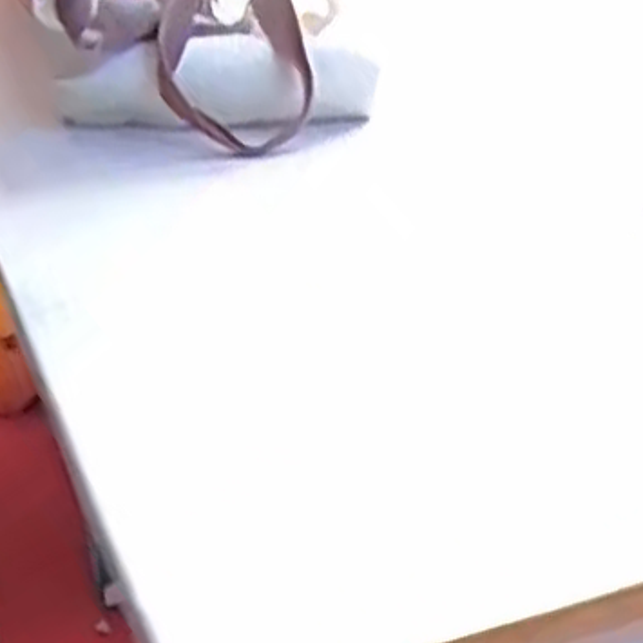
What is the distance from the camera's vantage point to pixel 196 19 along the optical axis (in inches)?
25.11

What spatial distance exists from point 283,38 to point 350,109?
61 millimetres

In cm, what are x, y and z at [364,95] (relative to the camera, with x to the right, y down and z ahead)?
(2.8, -14.2, 70.6)

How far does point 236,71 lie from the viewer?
0.65 metres

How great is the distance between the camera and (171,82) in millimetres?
643

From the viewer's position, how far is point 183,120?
67.6 centimetres

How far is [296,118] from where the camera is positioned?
2.145 ft

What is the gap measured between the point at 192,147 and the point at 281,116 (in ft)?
0.18

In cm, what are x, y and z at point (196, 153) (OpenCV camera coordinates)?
(-7.0, -9.5, 63.5)

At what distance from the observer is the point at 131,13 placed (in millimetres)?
623

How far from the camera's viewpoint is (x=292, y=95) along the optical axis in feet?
2.16

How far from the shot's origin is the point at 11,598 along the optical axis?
1.07 meters

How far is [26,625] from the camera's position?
3.418 feet

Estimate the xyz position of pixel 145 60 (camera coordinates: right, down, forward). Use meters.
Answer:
(-0.097, -0.143, 0.625)
